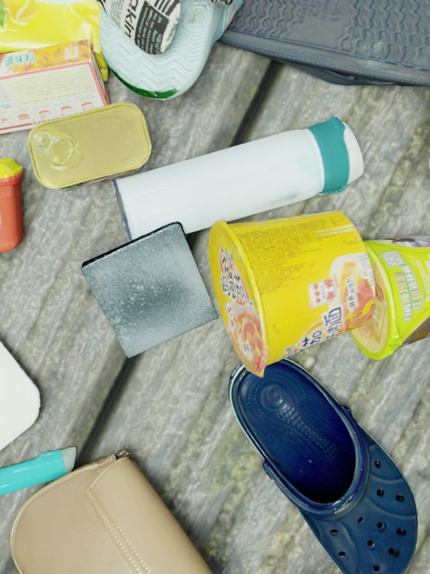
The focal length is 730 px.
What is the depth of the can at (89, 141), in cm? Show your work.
Opposite edges: (31, 163), (148, 130)
Real span across the view ≈ 10.9 cm
Apparent span = sqrt((148 - 31)^2 + (163 - 130)^2) = 122 px
Distance from the camera = focal length * real span / apparent span = 730 * 10.9 / 122 = 65.2 cm
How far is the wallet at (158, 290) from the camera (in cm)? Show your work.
Opposite edges: (100, 309), (197, 265)
Real span across the view ≈ 9.7 cm
Apparent span = sqrt((197 - 100)^2 + (309 - 265)^2) = 107 px
Distance from the camera = focal length * real span / apparent span = 730 * 9.7 / 107 = 66.2 cm
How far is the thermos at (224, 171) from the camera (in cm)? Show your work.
Opposite edges: (123, 217), (361, 149)
Real span across the view ≈ 22.7 cm
Apparent span = sqrt((361 - 123)^2 + (217 - 149)^2) = 248 px
Distance from the camera = focal length * real span / apparent span = 730 * 22.7 / 248 = 66.8 cm
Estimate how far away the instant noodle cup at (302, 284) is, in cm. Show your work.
Opposite edges: (211, 282), (375, 282)
Real span across the view ≈ 14.5 cm
Apparent span = 375 - 211 = 164 px
Distance from the camera = focal length * real span / apparent span = 730 * 14.5 / 164 = 64.5 cm
